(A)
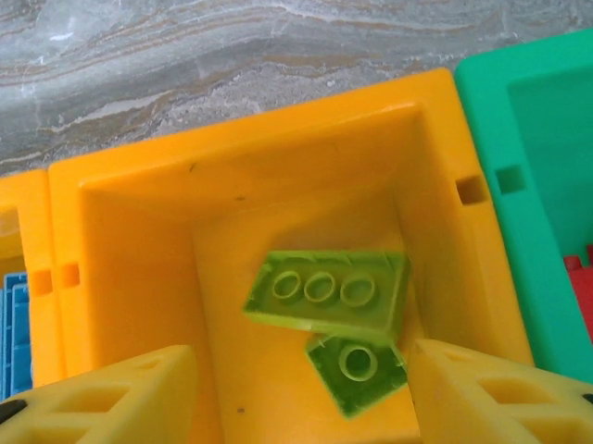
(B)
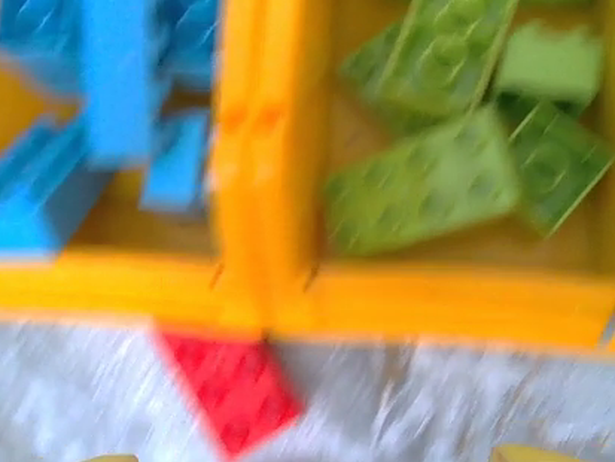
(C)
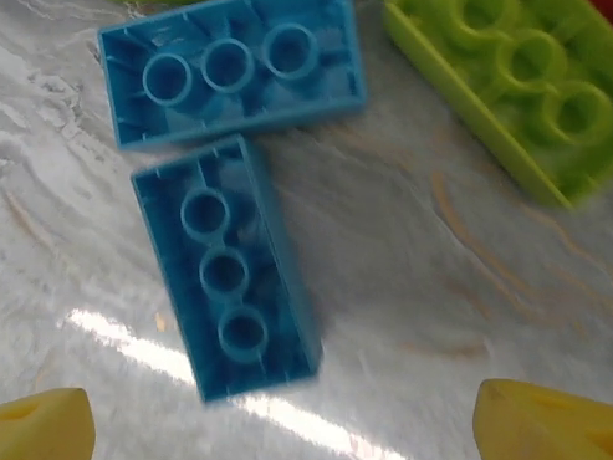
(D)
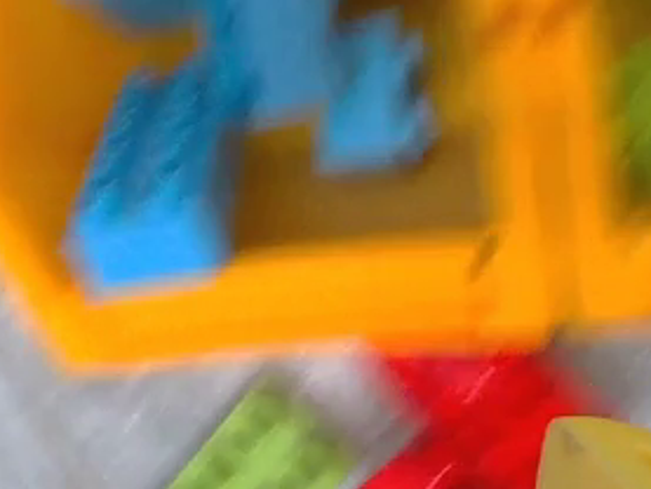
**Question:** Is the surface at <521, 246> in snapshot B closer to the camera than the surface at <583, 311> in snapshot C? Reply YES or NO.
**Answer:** NO

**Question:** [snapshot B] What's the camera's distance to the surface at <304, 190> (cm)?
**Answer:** 17.8 cm

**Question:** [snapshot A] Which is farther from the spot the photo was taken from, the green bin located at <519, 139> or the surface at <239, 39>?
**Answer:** the surface at <239, 39>

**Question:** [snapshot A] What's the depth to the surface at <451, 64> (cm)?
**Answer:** 17.6 cm

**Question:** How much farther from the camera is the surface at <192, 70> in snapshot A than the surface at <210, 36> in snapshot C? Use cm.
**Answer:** 6.8 cm

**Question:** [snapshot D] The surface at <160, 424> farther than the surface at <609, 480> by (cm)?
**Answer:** 17.1 cm

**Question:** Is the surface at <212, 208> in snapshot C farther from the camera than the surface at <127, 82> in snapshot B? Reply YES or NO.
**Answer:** NO

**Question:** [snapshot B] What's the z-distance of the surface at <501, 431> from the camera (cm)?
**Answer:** 20.5 cm

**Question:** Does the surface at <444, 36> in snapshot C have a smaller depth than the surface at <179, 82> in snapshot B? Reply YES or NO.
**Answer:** YES

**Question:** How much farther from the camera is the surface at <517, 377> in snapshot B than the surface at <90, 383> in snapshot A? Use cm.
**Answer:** 13.6 cm

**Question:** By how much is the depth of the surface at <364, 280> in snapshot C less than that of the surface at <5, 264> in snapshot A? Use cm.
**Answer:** 3.8 cm

